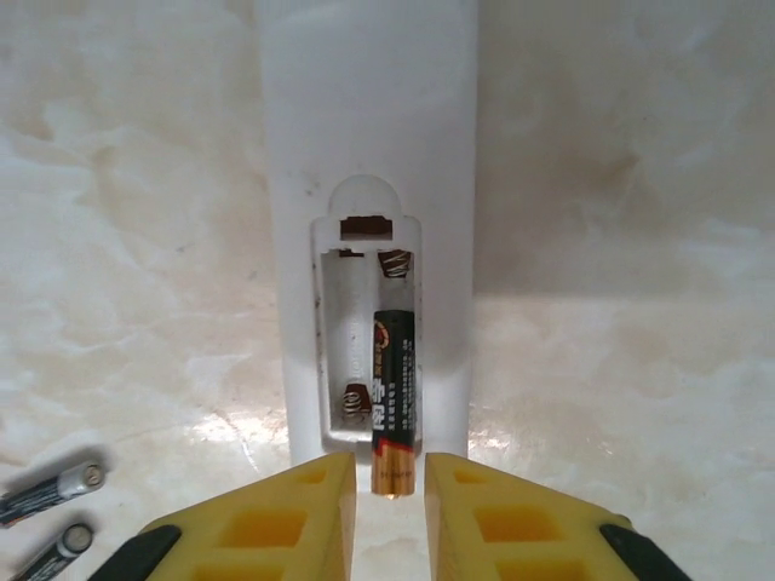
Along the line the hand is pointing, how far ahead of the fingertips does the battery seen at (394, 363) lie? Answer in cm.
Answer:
~2.6 cm
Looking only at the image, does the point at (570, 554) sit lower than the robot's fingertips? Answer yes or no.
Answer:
yes
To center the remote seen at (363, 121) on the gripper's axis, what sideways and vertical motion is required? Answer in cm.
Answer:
left by 0.6 cm / up by 6.2 cm
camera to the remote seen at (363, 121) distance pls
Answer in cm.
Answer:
~10.2 cm
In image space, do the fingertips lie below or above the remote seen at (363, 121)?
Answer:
below
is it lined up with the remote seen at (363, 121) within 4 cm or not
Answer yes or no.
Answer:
no
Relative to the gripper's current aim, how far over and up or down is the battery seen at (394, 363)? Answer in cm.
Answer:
right by 0.1 cm / up by 0.9 cm
